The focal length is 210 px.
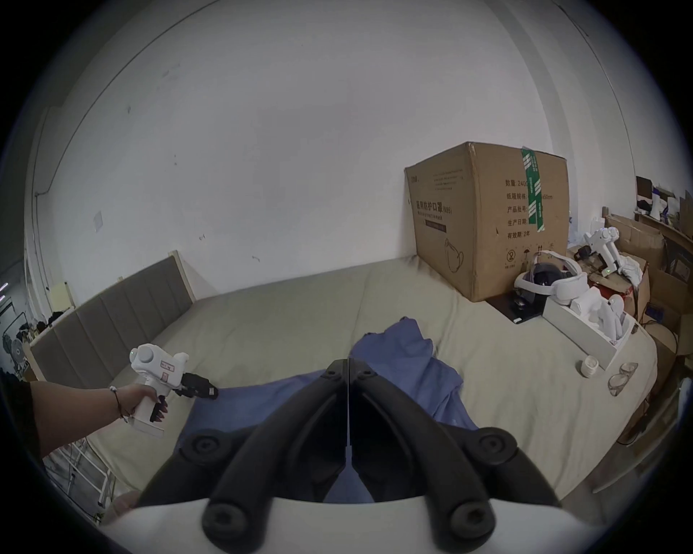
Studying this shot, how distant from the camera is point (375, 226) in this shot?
1.101 m

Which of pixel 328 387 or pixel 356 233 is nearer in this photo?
pixel 328 387

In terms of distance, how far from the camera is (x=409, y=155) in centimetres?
95.8

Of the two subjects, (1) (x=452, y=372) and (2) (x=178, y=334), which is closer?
(1) (x=452, y=372)

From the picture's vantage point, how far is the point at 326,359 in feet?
1.622

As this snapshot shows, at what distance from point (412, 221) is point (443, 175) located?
1.564ft

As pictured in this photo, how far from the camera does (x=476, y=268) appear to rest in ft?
1.823

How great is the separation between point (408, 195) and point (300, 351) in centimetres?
95.4

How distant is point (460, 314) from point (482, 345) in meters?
0.147

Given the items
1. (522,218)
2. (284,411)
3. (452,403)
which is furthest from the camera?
(522,218)

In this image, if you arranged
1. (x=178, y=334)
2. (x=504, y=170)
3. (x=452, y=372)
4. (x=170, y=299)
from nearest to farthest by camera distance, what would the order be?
1. (x=452, y=372)
2. (x=504, y=170)
3. (x=178, y=334)
4. (x=170, y=299)

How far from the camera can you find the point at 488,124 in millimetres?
855

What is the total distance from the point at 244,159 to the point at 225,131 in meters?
0.248

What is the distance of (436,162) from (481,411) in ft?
2.559

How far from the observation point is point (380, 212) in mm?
1074

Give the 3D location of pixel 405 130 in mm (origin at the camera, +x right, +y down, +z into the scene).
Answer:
(324, -803, 907)

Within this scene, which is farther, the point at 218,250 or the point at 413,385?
the point at 218,250

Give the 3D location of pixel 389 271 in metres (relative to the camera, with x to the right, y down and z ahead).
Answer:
(0.209, -0.028, 0.982)

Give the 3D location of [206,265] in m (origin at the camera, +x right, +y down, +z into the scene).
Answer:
(-0.913, -0.074, 1.139)

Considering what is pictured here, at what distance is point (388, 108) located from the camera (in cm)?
85.9

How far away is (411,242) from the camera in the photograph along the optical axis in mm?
1136

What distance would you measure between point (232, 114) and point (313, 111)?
19.41 inches

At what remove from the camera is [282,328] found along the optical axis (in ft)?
2.215
